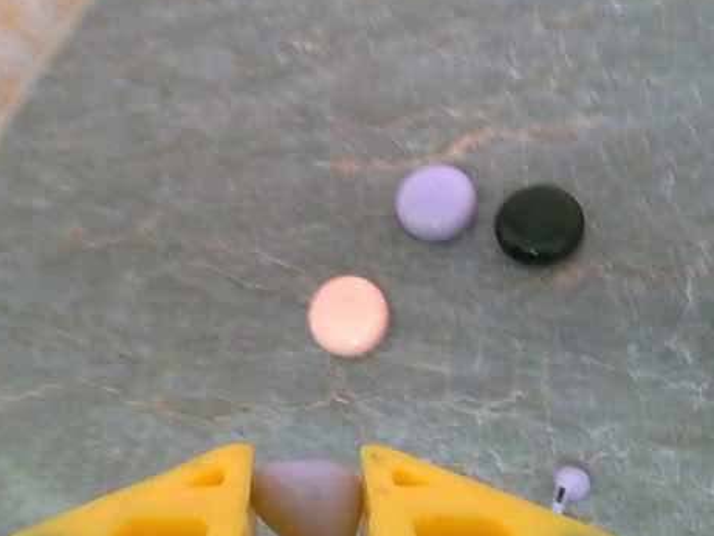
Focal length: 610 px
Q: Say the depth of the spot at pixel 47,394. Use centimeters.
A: ~43.2 centimeters
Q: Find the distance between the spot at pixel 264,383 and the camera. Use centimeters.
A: ~38.4 centimeters
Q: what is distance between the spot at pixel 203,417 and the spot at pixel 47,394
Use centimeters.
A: ~13.7 centimeters
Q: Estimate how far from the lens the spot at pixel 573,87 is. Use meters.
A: ~0.399 meters
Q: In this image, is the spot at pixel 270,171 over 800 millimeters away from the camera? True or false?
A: false
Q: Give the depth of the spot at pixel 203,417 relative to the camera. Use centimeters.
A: ~38.7 centimeters
